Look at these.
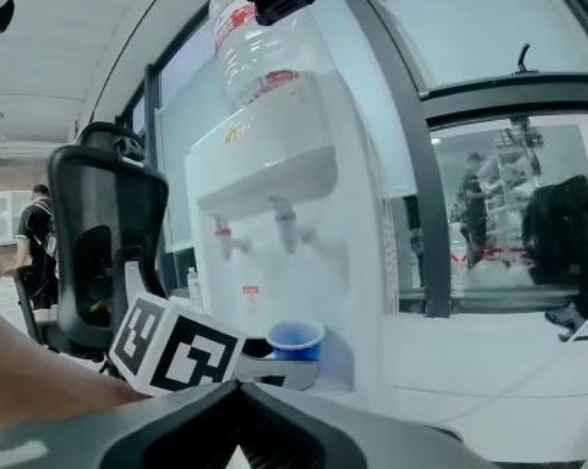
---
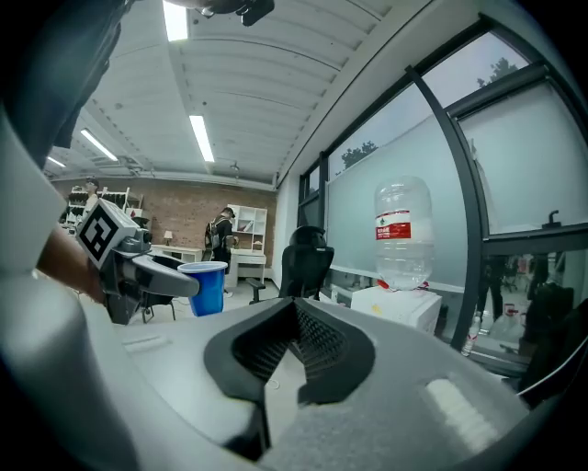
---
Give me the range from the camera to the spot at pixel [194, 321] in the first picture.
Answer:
about 12.3 centimeters
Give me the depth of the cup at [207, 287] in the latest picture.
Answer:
about 16.9 centimeters
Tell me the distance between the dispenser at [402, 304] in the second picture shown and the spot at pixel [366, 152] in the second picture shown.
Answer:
about 151.2 centimeters
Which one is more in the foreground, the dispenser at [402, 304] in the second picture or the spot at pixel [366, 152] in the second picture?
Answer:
the dispenser at [402, 304] in the second picture
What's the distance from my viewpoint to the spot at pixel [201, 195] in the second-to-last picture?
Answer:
about 33.9 centimeters
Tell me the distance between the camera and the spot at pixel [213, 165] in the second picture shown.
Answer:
about 286.5 centimeters
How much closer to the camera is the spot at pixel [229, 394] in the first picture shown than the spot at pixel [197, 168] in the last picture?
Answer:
273.6 centimeters
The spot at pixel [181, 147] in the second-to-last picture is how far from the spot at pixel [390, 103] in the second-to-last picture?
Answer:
about 126.7 centimeters
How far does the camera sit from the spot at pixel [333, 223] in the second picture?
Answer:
about 178.3 centimeters
